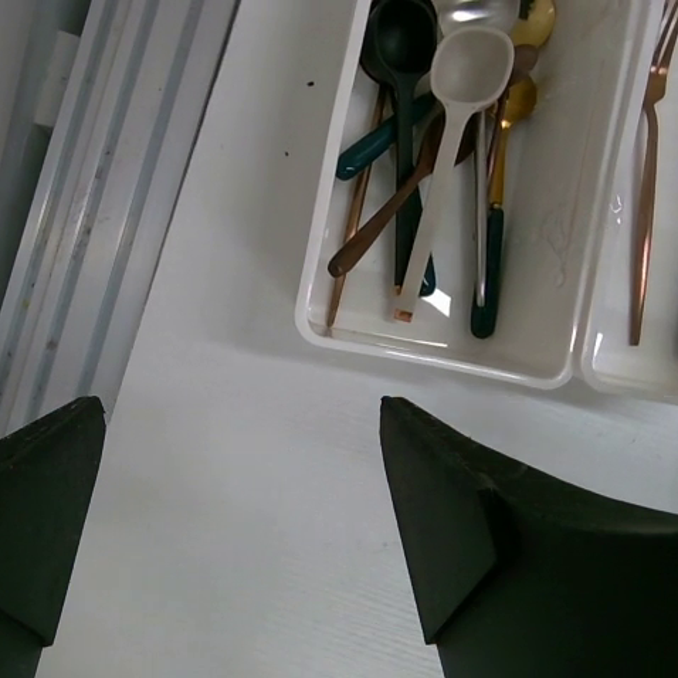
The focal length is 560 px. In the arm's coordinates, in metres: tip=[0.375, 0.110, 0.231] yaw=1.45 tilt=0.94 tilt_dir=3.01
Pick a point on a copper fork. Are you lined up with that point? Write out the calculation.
Copper fork: at (657, 92)
Going straight down, the gripper lands at: (248, 388)
Gap right in the picture ≈ 0.267 m
Gap up in the picture ≈ 0.190 m
Picture right, in the arm's axes = (cos(yaw), sin(yaw)) = (cos(1.45), sin(1.45)) = (0.121, 0.993)
Picture up, in the arm's axes = (-sin(yaw), cos(yaw)) = (-0.993, 0.121)
Move = gap right · picture right + gap up · picture up = 0.267 · (0.121, 0.993) + 0.190 · (-0.993, 0.121) = (-0.156, 0.288) m
New position = tip + move = (0.375, 0.110) + (-0.156, 0.288) = (0.219, 0.398) m
Length of the move = √((-0.156)² + 0.288²) = 0.328 m
Lined up (within 0.02 m)? 0.328 ≥ 0.02, so no
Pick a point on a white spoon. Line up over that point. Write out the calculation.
White spoon: at (474, 57)
Going straight down, the gripper lands at: (248, 388)
Gap right in the picture ≈ 0.137 m
Gap up in the picture ≈ 0.197 m
Picture right, in the arm's axes = (cos(yaw), sin(yaw)) = (cos(1.45), sin(1.45)) = (0.121, 0.993)
Picture up, in the arm's axes = (-sin(yaw), cos(yaw)) = (-0.993, 0.121)
Move = gap right · picture right + gap up · picture up = 0.137 · (0.121, 0.993) + 0.197 · (-0.993, 0.121) = (-0.179, 0.160) m
New position = tip + move = (0.375, 0.110) + (-0.179, 0.160) = (0.196, 0.270) m
Length of the move = √((-0.179)² + 0.160²) = 0.240 m
Lined up before the move (within 0.02 m)? 0.240 ≥ 0.02, so no
